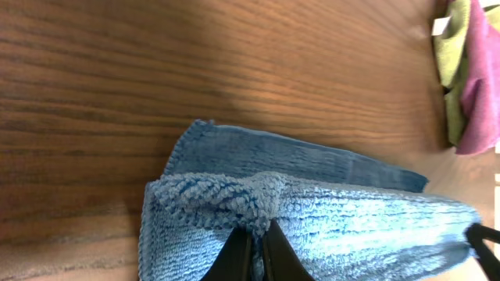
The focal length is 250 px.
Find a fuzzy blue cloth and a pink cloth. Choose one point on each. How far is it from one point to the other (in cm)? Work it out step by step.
Fuzzy blue cloth: pixel (370, 230), depth ≈ 17.1 cm
Pink cloth: pixel (480, 101), depth ≈ 33.6 cm
Gap in the image plane ≈ 25.2 cm
Depth gap = 33.6 - 17.1 = 16.5 cm
Straight-line distance = sqrt(gap in the image plane^2 + depth gap^2) = sqrt(25.2^2 + 16.5^2) = 30.1 cm
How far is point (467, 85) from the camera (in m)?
0.340
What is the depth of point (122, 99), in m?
0.110
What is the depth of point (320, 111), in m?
0.195
